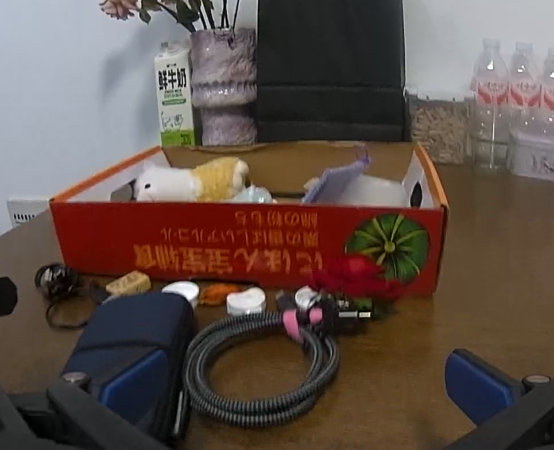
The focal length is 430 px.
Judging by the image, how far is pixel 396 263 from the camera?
0.957 ft

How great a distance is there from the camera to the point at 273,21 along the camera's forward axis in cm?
68.7

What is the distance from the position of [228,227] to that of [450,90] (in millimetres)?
549

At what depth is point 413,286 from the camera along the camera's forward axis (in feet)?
0.97

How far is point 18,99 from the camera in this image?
1.10m

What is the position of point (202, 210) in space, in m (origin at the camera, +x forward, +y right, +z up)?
(0.308, -0.054, 0.010)

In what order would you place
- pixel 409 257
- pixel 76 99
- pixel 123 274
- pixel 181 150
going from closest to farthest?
1. pixel 409 257
2. pixel 123 274
3. pixel 181 150
4. pixel 76 99

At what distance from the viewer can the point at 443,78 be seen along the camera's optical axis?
0.72 metres

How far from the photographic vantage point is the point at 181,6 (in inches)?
28.28

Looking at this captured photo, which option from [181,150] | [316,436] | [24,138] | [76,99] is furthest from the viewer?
[24,138]

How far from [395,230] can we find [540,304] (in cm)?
13.1

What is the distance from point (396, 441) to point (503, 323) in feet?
0.43

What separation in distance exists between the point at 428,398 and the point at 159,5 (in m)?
0.77

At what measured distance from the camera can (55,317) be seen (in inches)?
11.95

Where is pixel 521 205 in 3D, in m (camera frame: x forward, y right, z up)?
(0.479, 0.309, 0.029)

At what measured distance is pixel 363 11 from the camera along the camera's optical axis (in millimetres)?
623

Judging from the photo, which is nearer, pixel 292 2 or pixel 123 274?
pixel 123 274

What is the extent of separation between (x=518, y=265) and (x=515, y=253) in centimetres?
2.5

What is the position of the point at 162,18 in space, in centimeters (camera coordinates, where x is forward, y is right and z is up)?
(86.3, -26.4, 46.7)

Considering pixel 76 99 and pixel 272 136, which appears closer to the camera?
pixel 272 136

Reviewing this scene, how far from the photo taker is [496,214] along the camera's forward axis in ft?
1.48

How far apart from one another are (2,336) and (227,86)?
0.59 m
